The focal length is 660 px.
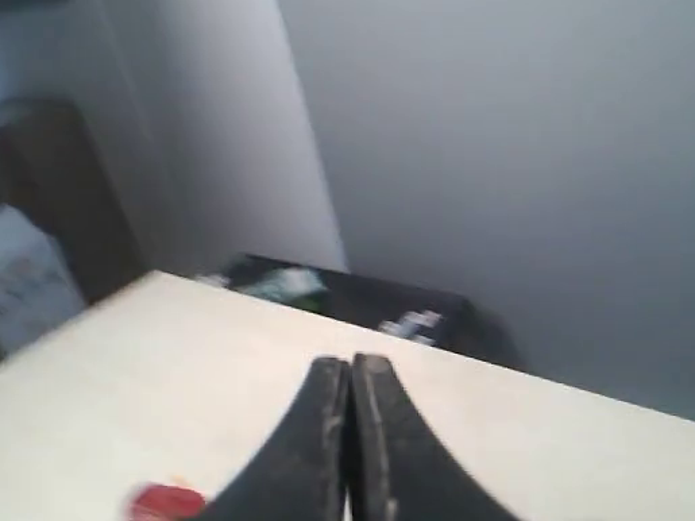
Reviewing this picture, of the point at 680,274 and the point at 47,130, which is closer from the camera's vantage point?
the point at 680,274

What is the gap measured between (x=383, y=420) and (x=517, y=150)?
0.784m

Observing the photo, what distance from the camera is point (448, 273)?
1022 millimetres

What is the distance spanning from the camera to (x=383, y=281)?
1.160 metres

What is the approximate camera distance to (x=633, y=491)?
50.3 cm

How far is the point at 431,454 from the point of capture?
3.35 inches

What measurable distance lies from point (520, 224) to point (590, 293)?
125 millimetres

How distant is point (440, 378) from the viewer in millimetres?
667

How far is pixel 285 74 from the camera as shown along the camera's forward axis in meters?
1.149

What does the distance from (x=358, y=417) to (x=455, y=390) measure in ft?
1.870

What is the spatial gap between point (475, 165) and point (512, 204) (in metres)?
0.071

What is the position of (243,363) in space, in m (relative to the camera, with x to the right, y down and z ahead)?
(-0.117, 0.116, 0.762)

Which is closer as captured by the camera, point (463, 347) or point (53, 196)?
point (463, 347)

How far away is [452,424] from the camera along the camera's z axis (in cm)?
60.8

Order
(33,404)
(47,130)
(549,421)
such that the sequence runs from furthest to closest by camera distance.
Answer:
1. (47,130)
2. (33,404)
3. (549,421)

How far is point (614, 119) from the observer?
732 mm

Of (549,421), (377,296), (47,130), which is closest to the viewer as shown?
(549,421)

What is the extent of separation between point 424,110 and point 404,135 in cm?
6.2

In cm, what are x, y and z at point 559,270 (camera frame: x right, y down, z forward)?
(27.9, 1.3, 87.7)

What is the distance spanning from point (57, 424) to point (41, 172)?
1223 mm

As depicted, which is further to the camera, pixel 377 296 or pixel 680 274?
pixel 377 296

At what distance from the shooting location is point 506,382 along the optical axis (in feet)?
2.091

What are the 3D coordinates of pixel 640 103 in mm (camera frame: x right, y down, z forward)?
(314, -169, 706)
